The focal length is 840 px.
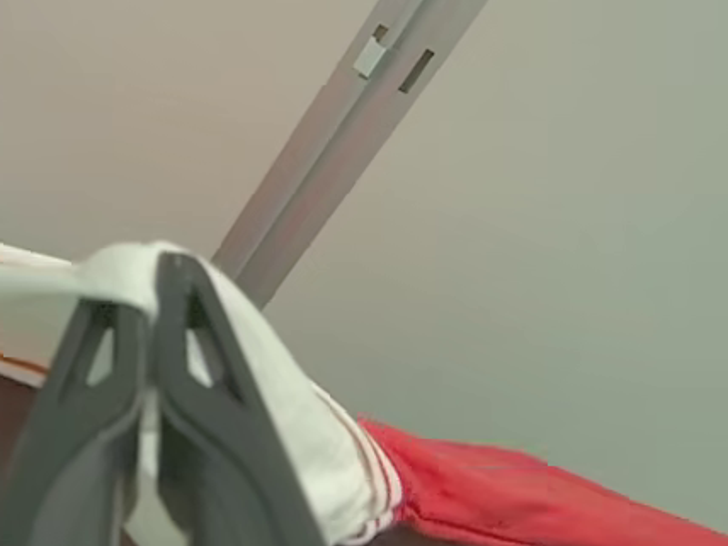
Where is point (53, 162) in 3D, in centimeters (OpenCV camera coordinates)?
(-21.2, -7.8, 55.0)

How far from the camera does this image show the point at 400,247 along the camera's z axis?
0.71 m

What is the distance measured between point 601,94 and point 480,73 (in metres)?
0.10

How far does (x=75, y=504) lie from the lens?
66 millimetres

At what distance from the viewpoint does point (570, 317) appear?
819 millimetres

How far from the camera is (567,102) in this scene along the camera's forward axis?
68.9 centimetres

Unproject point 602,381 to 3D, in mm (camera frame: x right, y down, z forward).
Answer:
(215, 101, 880)

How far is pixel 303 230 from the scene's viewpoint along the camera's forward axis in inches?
26.40

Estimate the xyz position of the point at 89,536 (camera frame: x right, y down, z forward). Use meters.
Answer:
(-0.022, 0.022, 0.066)

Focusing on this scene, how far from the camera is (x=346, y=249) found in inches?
27.40

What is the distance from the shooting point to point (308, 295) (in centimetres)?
70.9

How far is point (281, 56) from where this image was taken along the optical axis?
1.881 ft

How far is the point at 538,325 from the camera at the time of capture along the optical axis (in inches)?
31.96

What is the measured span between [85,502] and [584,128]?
0.68m

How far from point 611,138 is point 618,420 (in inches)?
12.68

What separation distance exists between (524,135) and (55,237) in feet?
1.21
